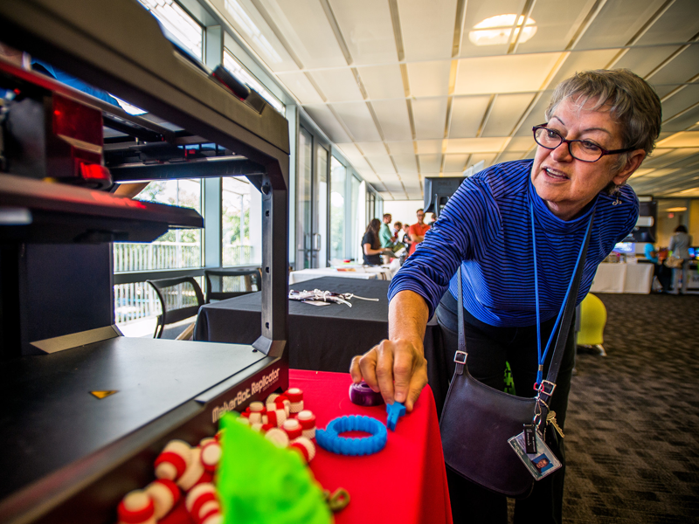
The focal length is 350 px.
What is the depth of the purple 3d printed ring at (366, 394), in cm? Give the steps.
Opposite edges: (349, 395), (381, 395)
Real size ~ 5.5 cm
Size in pixels = 381 - 349 = 32 px
Depth = focal length * real size / size in pixels = 350 * 5.5 / 32 = 60.2 cm
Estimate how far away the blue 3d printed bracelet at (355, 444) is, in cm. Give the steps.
Opposite edges: (315, 435), (386, 435)
Real size ~ 9.1 cm
Size in pixels = 386 - 315 = 71 px
Depth = focal length * real size / size in pixels = 350 * 9.1 / 71 = 44.9 cm
